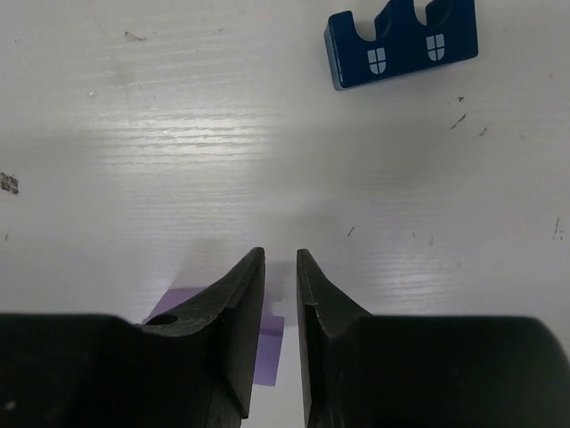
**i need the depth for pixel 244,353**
The depth is 3.6 inches.

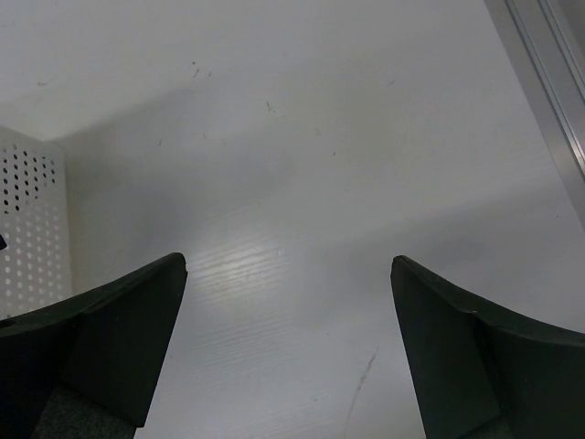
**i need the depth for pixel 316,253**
The depth is 13.3 inches.

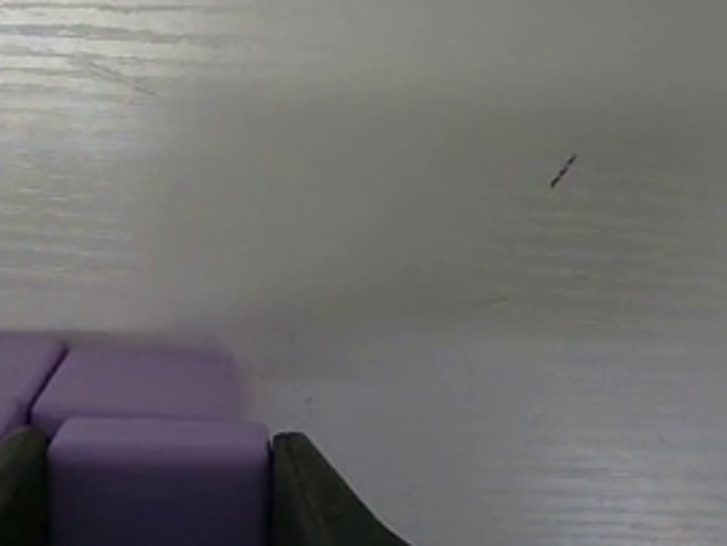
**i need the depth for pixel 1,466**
The depth is 4.7 inches.

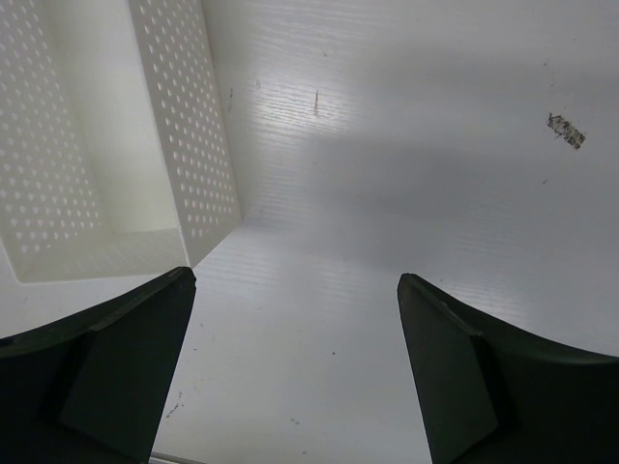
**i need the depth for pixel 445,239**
The depth is 11.6 inches.

